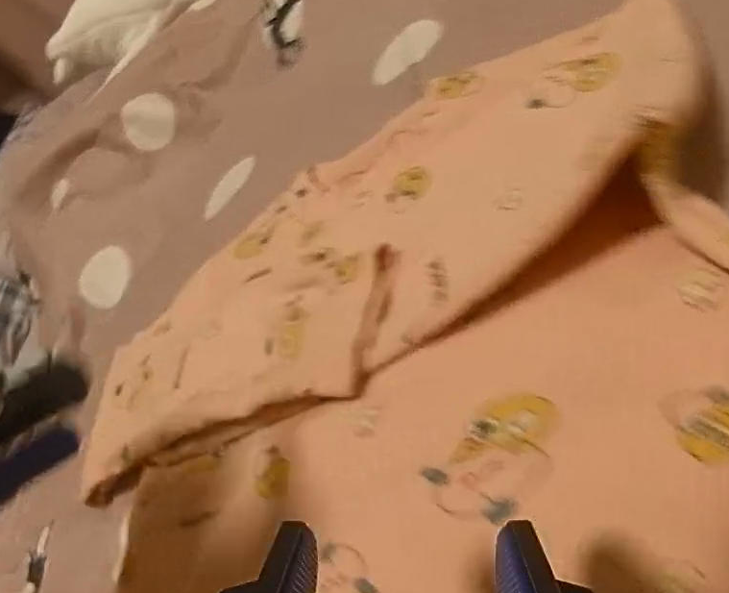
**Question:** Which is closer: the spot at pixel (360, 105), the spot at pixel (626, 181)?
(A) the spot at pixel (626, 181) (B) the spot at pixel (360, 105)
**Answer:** (A) the spot at pixel (626, 181)

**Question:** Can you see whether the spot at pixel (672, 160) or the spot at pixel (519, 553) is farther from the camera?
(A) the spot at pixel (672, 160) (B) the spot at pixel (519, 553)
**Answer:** (A) the spot at pixel (672, 160)

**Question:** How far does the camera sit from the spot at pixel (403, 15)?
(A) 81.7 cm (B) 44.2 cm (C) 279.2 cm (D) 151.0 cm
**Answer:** (B) 44.2 cm

